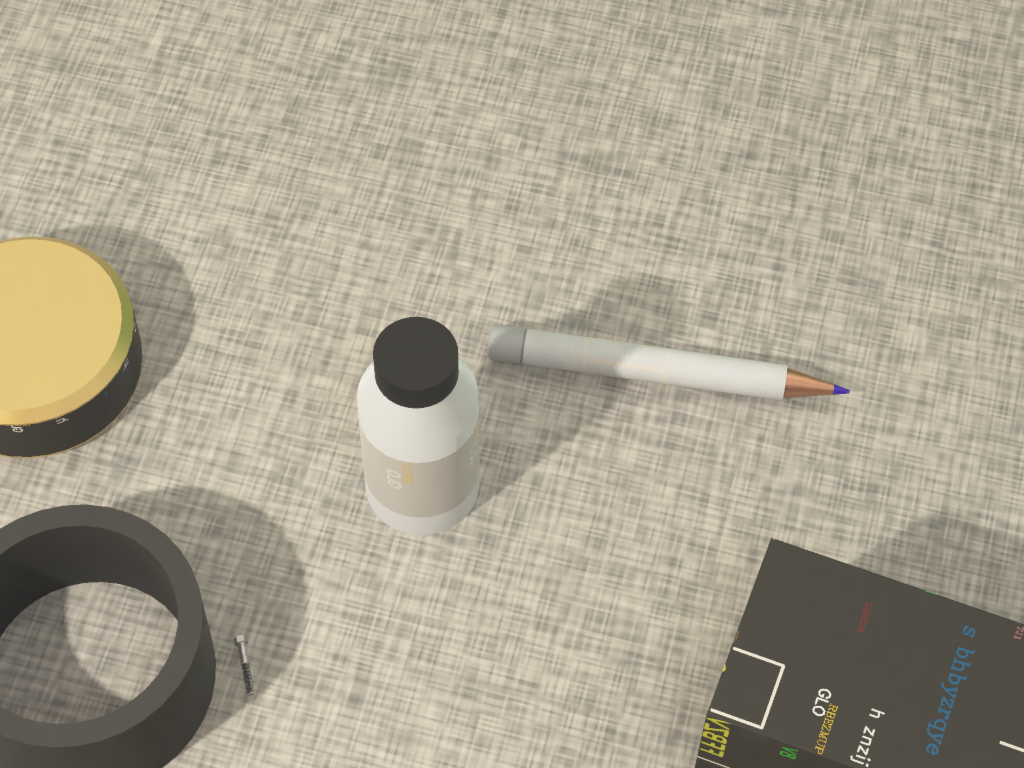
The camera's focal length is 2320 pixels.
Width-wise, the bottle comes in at 4.3 cm.
